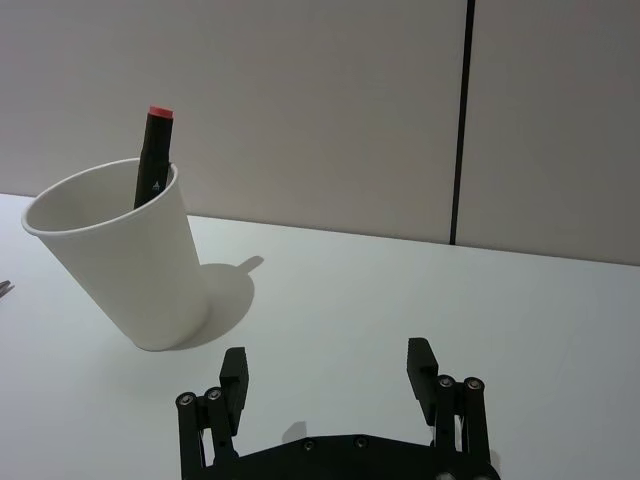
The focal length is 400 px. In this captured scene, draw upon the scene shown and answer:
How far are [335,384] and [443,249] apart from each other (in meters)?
0.15

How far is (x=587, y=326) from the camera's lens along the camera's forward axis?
0.26 m

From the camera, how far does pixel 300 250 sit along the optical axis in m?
0.36

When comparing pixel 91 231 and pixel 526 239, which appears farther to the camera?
pixel 526 239

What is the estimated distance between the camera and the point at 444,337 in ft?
0.89

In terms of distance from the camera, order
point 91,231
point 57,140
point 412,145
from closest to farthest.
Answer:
point 91,231 < point 412,145 < point 57,140

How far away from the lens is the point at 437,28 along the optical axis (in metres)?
0.24

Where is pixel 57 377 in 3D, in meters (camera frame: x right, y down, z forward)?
(-0.197, 0.103, 0.293)

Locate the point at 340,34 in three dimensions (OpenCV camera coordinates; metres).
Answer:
(0.014, -0.141, 0.268)

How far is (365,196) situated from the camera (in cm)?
34.6

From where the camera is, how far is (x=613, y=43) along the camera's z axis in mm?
222

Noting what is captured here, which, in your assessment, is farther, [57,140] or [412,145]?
[57,140]

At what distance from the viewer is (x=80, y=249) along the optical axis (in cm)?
21.5

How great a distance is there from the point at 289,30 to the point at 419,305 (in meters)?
0.22

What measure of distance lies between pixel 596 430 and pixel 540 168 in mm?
169

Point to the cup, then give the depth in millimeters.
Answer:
(129,265), 231 millimeters

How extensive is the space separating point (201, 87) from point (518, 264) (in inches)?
11.82

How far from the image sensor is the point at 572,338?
0.842ft
